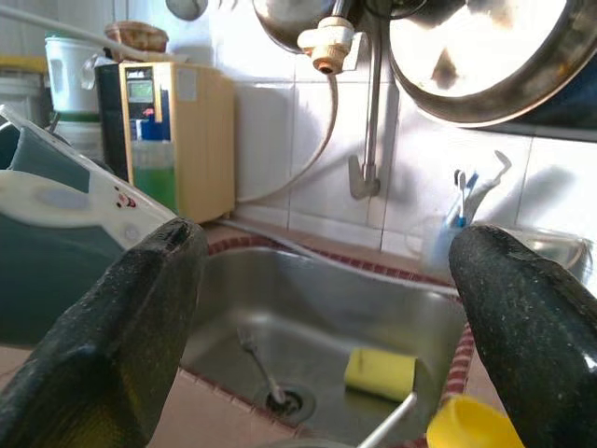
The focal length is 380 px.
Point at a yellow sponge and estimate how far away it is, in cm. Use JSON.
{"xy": [378, 372], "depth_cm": 53.2}
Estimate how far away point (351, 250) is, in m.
0.632
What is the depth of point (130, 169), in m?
0.671
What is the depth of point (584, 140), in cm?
46.5
